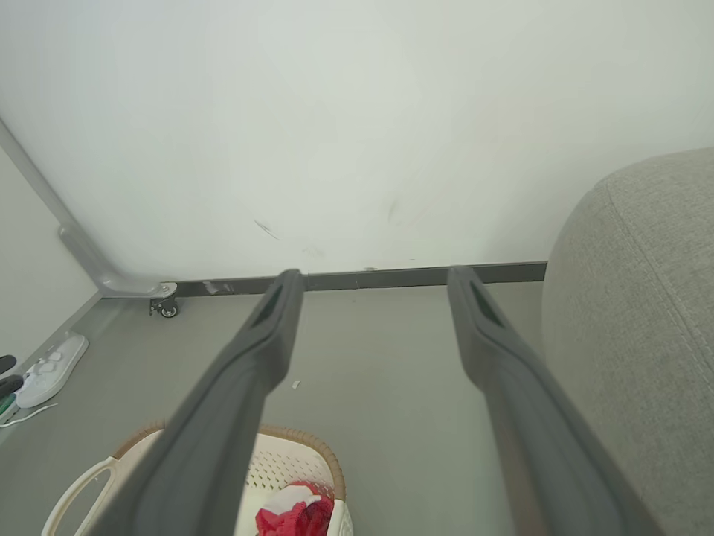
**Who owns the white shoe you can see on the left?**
I can't tell from a photo who owns the shoe.

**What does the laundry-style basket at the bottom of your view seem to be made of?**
Plastic, by the look of it

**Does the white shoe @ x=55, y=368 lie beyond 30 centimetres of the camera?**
Yes.

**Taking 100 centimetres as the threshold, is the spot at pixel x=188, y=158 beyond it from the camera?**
No.

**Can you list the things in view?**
A basket with red and white fabric, a white shoe, a caster on a metal frame, a grey upholstered piece, a wall and a floor

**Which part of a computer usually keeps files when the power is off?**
The storage drive

